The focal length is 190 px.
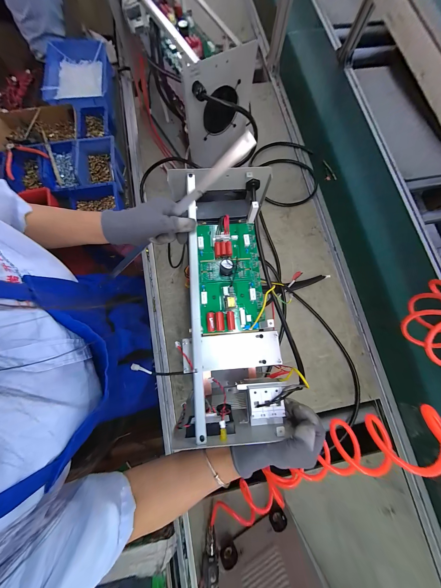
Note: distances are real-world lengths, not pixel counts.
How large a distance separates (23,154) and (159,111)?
0.500m

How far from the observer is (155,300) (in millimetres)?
625

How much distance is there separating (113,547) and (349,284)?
787 mm

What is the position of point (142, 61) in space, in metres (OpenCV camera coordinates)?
(-0.264, -0.787, 0.647)

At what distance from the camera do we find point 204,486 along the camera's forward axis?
278 mm

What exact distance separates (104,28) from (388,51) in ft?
4.939

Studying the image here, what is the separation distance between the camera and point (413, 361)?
21.25 inches

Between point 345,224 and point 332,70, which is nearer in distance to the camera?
point 345,224

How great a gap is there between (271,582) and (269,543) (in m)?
0.067

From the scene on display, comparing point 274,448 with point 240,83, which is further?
point 240,83

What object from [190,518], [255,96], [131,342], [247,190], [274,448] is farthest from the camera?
[255,96]

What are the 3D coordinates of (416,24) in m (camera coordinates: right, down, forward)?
(0.382, -0.525, 0.371)

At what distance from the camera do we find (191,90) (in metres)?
0.458

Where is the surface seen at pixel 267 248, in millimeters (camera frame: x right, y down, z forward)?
(164, -160, 667)

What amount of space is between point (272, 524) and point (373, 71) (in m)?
1.766

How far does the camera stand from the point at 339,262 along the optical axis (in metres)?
0.668

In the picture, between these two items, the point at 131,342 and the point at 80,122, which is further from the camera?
the point at 80,122

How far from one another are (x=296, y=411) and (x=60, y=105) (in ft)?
3.751

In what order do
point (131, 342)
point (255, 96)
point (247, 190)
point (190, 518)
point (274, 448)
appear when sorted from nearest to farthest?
point (274, 448) → point (247, 190) → point (131, 342) → point (190, 518) → point (255, 96)

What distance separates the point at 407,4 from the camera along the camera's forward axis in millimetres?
369

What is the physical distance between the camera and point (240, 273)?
0.367m

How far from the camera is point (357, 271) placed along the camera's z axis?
0.706 metres

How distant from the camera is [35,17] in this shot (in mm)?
811
